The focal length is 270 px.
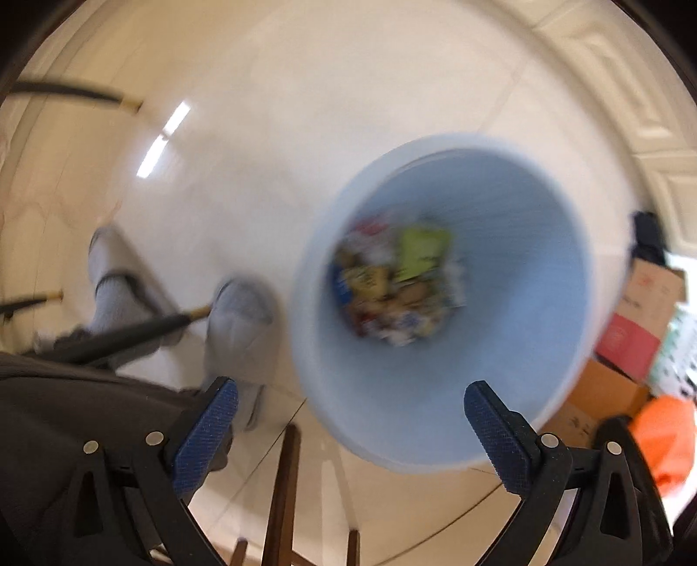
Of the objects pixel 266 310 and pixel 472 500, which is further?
pixel 472 500

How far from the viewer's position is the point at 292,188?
0.406m

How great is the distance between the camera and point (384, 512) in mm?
544

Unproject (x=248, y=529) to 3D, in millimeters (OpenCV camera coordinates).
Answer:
(-291, 646, 552)

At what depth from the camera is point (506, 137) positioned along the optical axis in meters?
0.391

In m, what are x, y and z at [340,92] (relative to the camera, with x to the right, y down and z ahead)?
(-0.018, -0.355, 0.373)

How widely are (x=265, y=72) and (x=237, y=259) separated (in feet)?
1.140

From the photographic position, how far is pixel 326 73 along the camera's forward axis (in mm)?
361

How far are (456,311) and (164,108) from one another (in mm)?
619

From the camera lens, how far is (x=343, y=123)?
1.274 feet

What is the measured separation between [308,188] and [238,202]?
11.4 cm

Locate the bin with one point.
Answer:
(443,385)

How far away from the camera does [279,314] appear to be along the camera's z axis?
442 millimetres

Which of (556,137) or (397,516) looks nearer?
(556,137)

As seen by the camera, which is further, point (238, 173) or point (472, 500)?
point (472, 500)

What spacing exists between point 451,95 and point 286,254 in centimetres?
42.0

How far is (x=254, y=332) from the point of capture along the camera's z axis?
427 mm

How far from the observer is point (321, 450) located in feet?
1.658
